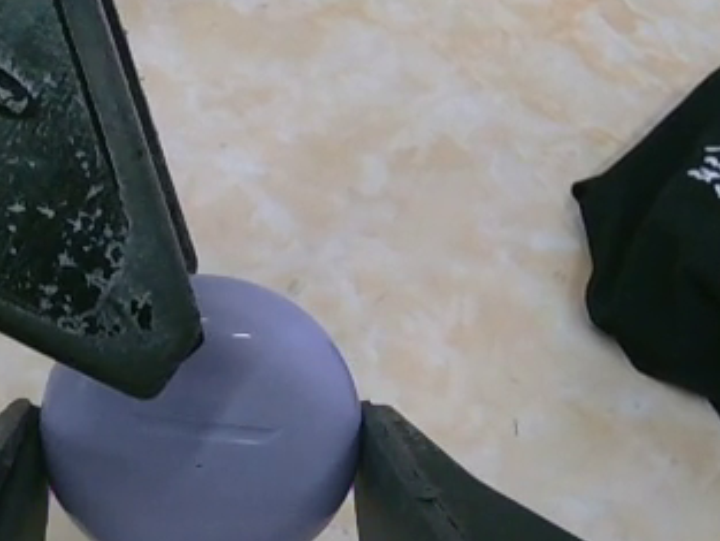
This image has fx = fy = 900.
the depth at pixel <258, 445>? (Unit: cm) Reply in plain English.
The distance between the lens and pixel <258, 445> is 12.6 centimetres.
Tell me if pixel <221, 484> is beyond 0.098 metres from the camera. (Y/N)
Y.
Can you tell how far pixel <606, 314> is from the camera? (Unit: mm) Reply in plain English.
Measured from the camera, pixel <606, 314> is 389 millimetres away.
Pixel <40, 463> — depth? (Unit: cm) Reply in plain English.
Pixel <40, 463> appears at a camera distance of 12.8 centimetres.
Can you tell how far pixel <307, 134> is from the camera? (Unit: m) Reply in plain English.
The distance between the lens and pixel <307, 134> is 0.433 metres.
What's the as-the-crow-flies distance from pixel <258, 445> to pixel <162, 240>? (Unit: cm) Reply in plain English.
The distance of pixel <258, 445> from pixel <162, 240> is about 4.0 centimetres.
